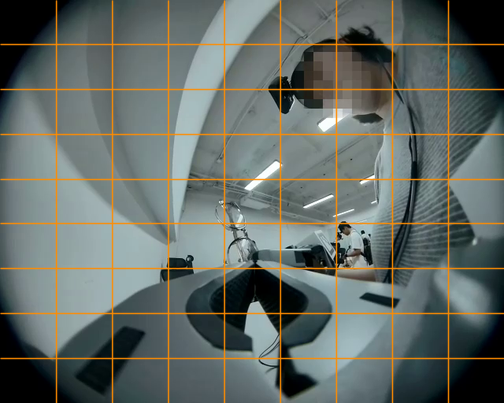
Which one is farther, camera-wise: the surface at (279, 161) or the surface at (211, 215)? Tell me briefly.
I'd go with the surface at (211, 215).
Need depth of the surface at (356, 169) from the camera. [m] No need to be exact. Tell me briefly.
Approximately 3.0 m.
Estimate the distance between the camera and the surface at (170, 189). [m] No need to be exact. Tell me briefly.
0.5 m or so.
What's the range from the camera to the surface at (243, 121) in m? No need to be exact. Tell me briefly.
Depth: 1.9 m.
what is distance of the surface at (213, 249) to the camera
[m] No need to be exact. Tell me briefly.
The depth is 3.0 m.
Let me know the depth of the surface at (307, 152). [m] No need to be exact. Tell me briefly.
Around 2.6 m.
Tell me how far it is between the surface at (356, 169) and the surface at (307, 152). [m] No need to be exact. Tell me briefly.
approx 2.0 m
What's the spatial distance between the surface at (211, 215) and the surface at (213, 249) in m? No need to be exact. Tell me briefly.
Close to 1.0 m.
